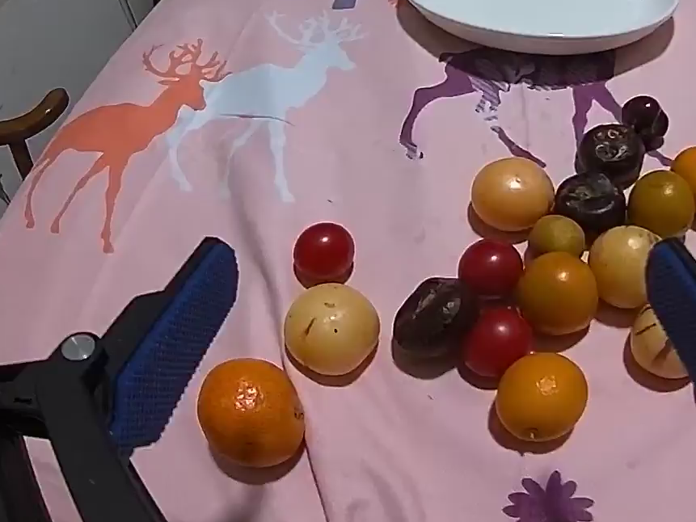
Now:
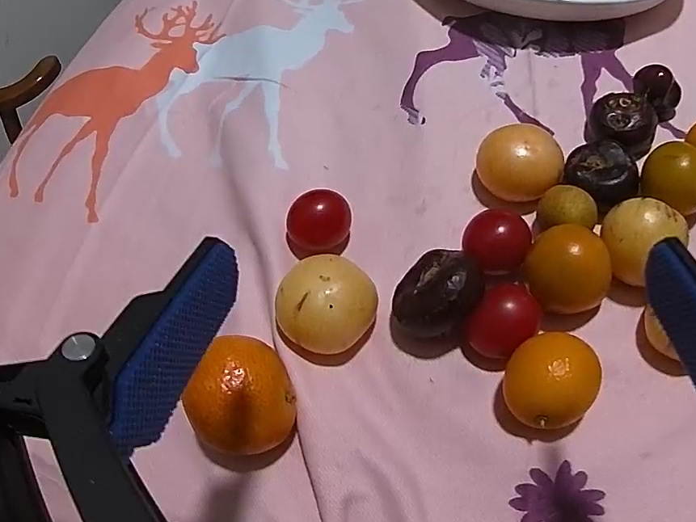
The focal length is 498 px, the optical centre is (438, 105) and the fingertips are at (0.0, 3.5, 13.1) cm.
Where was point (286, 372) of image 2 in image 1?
[295, 390]
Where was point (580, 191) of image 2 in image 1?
[569, 220]
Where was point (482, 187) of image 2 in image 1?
[476, 218]
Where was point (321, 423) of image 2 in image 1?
[328, 436]
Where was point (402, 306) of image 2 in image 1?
[402, 330]
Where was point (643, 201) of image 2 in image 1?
[627, 229]
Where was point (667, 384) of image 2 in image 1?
[653, 398]
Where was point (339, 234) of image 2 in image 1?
[343, 264]
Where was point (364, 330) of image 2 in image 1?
[367, 353]
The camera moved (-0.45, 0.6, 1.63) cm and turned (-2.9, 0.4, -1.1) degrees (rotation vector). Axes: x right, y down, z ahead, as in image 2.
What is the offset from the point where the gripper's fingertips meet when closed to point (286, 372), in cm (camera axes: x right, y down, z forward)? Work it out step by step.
Same point in image 1: (295, 390)
Lens distortion: too large to triangulate
Depth by eye ~ 15.9 cm
Right of the camera ~ -5.6 cm
Down from the camera ~ 9.9 cm
From the fingertips = (right, down, depth) - fingertips = (-5.6, 9.9, 15.9) - (0.0, 3.5, 13.1) = (-5.6, 6.4, 2.8) cm
Between the fingers? no
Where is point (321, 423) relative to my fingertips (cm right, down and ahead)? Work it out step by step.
Same point in image 1: (328, 436)
Lens distortion: too large to triangulate
Depth by eye ~ 16.0 cm
Right of the camera ~ -4.5 cm
Down from the camera ~ 12.3 cm
From the fingertips = (right, down, depth) - fingertips = (-4.5, 12.3, 16.0) - (0.0, 3.5, 13.1) = (-4.5, 8.8, 2.9) cm
Between the fingers? no
